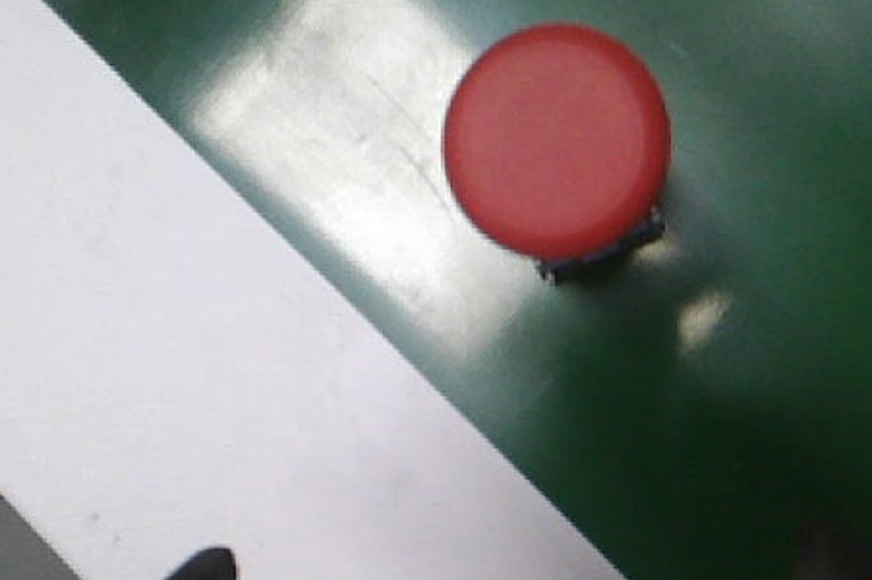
Query: Ignore everything else; how wide is the red button?
Result: approx. 3.3 centimetres
Query: Depth of the red button from the viewer?
Result: approx. 13.7 centimetres
